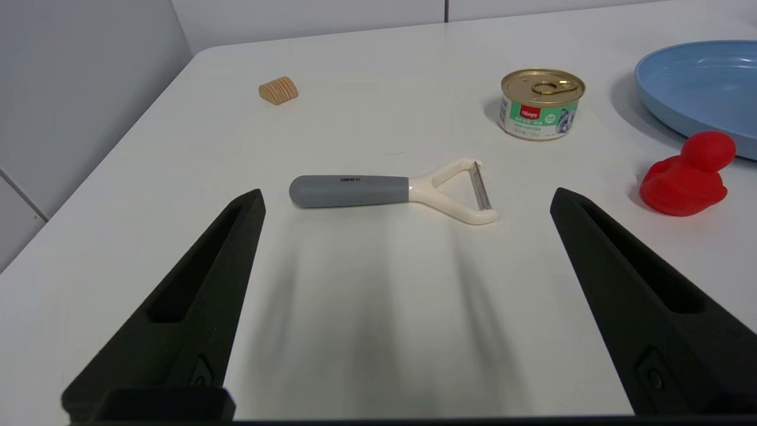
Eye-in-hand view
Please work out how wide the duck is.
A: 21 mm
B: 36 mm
B
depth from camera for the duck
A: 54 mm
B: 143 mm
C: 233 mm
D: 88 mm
C
